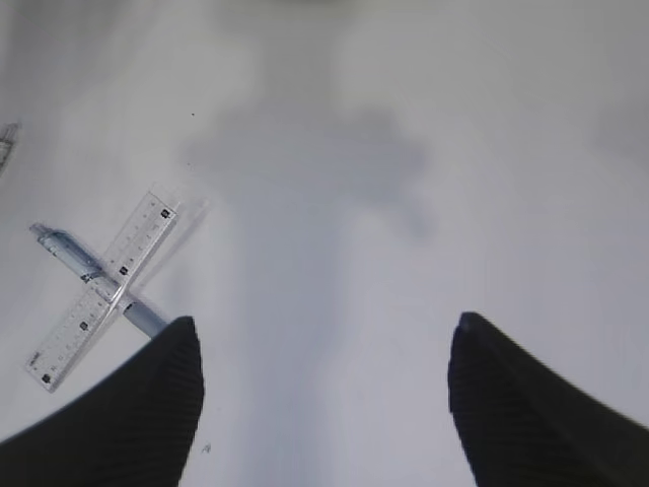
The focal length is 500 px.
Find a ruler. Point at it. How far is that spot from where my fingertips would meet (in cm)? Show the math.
Where the fingertips would meet: at (321, 328), depth ~ 12.1 cm
Ruler: at (51, 362), depth ~ 35.5 cm
Forward = object depth - fingertip depth = 35.5 - 12.1 = 23.4 cm
Right of the fingertips ~ -19.4 cm
Down from the fingertips ~ 7.3 cm
Total distance = sqrt(forward**2 + right**2 + down**2) = sqrt(23.4**2 + (-19.4)**2 + 7.3**2) = 31.3 cm
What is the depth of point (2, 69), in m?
0.379
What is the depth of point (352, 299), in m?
0.336
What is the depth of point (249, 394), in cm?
33.9
